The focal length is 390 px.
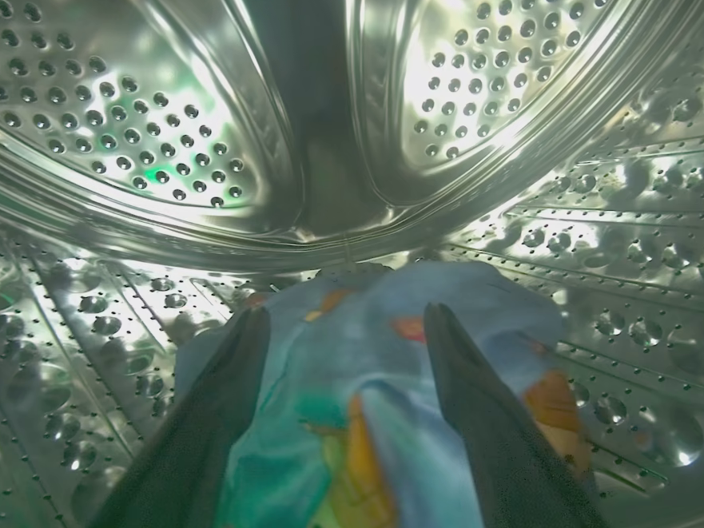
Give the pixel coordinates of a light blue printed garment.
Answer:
(364, 353)

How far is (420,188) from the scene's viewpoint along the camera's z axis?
0.942 ft

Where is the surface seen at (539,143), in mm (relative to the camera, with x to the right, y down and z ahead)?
(127, -82, 259)

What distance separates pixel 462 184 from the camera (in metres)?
0.283

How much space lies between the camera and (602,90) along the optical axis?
0.230 metres

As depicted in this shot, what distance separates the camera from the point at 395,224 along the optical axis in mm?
306

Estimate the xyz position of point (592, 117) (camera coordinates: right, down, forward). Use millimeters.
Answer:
(152, -92, 239)

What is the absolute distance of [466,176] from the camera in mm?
281

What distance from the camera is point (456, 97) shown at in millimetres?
252

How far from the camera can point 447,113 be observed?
257 mm

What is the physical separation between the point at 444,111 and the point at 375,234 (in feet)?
0.339

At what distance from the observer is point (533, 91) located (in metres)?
0.247
